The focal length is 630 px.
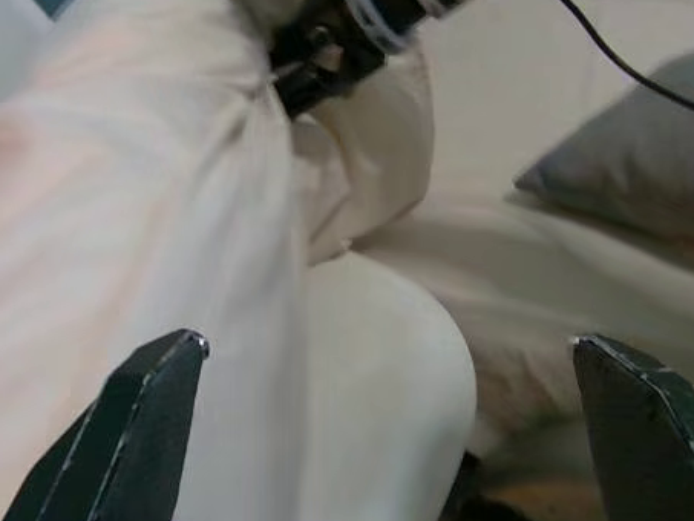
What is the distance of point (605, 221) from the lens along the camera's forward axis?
56.9cm

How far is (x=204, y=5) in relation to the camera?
1.115 feet

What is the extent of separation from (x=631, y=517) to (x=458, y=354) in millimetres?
386

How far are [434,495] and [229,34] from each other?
11.82 inches

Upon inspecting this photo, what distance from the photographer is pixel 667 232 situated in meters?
0.518

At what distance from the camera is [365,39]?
1.221 ft

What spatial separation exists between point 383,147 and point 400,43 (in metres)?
0.122

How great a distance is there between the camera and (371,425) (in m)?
0.418

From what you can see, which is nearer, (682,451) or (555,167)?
(682,451)

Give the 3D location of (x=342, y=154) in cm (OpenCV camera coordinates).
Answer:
(-0.3, -8.1, 47.7)

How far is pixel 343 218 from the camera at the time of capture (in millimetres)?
513

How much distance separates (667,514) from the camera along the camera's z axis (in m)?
0.079

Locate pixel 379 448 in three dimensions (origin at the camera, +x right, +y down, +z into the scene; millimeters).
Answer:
(21, 123, 406)

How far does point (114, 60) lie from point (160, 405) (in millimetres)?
235

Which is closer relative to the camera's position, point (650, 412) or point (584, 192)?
point (650, 412)

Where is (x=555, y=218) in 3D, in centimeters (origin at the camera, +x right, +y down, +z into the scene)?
(19.9, -4.0, 59.7)

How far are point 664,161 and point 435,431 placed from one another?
0.286 metres

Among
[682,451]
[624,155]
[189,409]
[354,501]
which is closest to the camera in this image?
[682,451]

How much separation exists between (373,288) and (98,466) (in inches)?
16.97

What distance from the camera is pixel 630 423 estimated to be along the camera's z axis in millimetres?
90

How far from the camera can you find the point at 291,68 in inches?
15.41

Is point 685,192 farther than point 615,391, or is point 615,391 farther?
point 685,192

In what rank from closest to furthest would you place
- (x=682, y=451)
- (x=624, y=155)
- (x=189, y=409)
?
1. (x=682, y=451)
2. (x=189, y=409)
3. (x=624, y=155)
